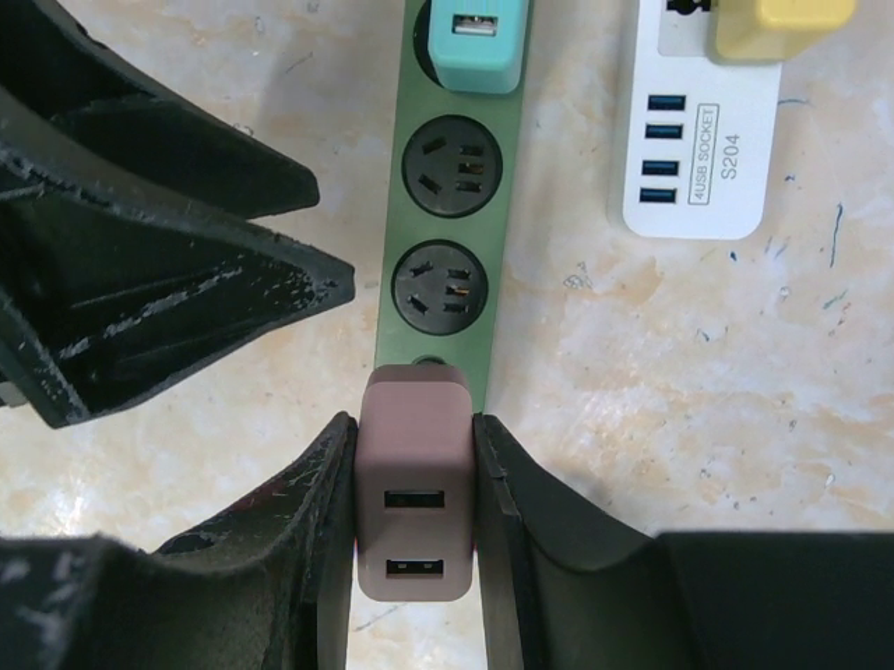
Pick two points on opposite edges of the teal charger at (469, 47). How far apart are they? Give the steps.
True size ≈ 2.6 cm
Edges: (429, 47), (523, 47)
Apparent size = 523 - 429 = 94 px
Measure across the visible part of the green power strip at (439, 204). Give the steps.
True size ≈ 4.5 cm
Edges: (388, 200), (508, 210)
Apparent size = √((508 - 388)² + (210 - 200)²) = 120 px
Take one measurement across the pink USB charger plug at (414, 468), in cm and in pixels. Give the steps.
True size ≈ 5.4 cm
Edges: (414, 366), (414, 600)
Apparent size = 600 - 366 = 234 px
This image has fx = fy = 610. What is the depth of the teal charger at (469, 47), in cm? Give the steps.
Depth = focal length × true size / apparent size = 610 × 2.6 / 94 = 16.9 cm
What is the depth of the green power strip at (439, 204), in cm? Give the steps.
Depth = focal length × true size / apparent size = 610 × 4.5 / 120 = 22.9 cm
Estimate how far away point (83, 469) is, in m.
0.301
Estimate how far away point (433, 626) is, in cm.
29.5
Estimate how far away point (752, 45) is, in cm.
17.5
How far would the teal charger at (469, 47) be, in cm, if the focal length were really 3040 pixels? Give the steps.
Depth = focal length × true size / apparent size = 3040 × 2.6 / 94 = 84.1 cm
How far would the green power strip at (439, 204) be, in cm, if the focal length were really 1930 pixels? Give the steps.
Depth = focal length × true size / apparent size = 1930 × 4.5 / 120 = 72.4 cm
